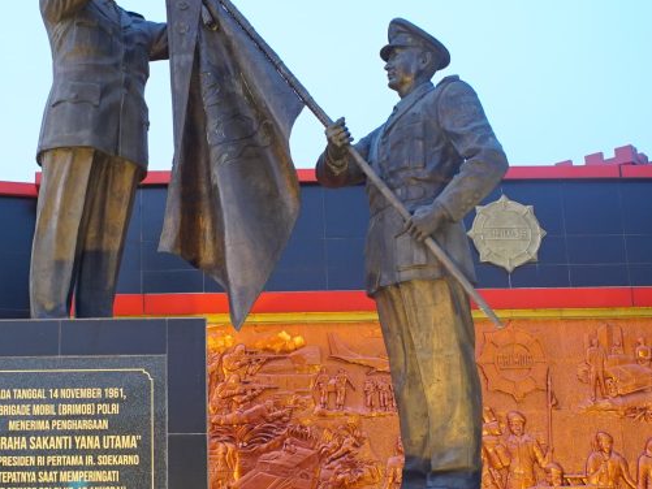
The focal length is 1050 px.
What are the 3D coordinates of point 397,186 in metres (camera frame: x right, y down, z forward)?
(0.39, -0.32, 5.90)

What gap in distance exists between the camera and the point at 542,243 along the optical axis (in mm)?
11838

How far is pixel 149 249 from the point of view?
1156 centimetres

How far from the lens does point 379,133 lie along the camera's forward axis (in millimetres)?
6128

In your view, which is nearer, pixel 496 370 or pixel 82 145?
pixel 82 145

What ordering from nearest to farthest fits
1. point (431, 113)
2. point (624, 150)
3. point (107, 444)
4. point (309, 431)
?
point (107, 444) → point (431, 113) → point (309, 431) → point (624, 150)

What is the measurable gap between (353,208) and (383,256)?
6.19 m

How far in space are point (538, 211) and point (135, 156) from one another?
6.97 m

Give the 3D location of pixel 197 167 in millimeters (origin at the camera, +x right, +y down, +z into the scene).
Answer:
(-741, -446, 6021)

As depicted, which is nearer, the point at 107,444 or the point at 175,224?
the point at 107,444

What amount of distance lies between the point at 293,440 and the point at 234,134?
5.51 metres

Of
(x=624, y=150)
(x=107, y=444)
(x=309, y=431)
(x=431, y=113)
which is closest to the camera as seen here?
(x=107, y=444)

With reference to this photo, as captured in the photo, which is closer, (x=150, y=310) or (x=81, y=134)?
(x=81, y=134)

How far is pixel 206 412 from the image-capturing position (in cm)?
509

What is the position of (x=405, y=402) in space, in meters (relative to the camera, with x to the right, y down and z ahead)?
(0.43, 0.86, 5.73)

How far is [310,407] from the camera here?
426 inches

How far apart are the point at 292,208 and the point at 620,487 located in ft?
21.5

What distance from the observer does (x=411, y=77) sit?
616 centimetres

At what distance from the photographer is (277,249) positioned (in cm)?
582

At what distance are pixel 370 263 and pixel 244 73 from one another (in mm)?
1275

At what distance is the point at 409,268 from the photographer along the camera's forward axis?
5588 millimetres

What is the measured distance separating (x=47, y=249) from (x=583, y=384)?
7.04 meters

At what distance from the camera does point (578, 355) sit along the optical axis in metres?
11.3
